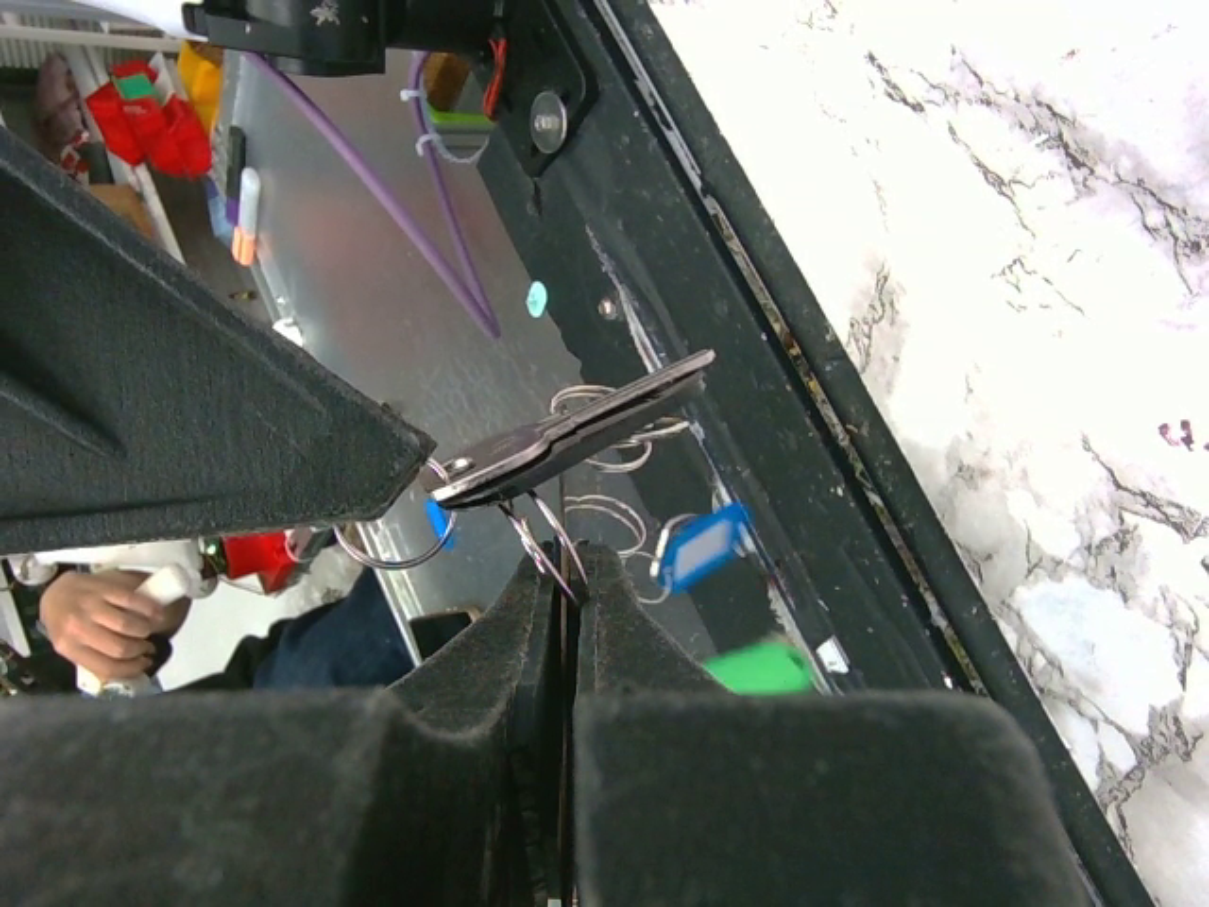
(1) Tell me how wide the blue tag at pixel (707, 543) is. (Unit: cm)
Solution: Probably around 2.7 centimeters.
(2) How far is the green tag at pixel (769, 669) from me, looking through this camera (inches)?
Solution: 14.5 inches or so.
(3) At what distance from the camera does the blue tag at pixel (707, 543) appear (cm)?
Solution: Close to 37.6 centimeters.
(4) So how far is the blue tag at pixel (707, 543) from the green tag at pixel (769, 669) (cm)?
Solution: approx 7.0 centimeters
